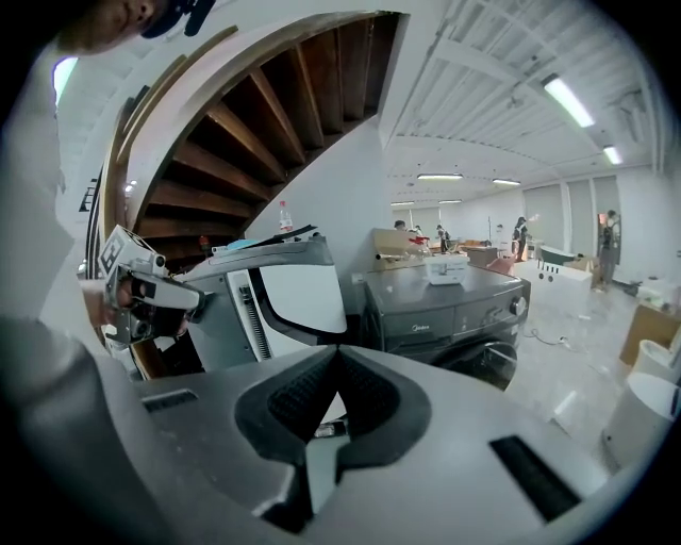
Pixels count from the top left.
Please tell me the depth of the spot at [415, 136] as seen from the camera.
203 cm.
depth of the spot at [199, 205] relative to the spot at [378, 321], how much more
42 cm.
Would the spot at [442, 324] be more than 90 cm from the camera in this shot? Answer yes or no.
No.
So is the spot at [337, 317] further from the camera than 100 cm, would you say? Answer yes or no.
No.
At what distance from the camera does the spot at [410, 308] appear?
42 cm.
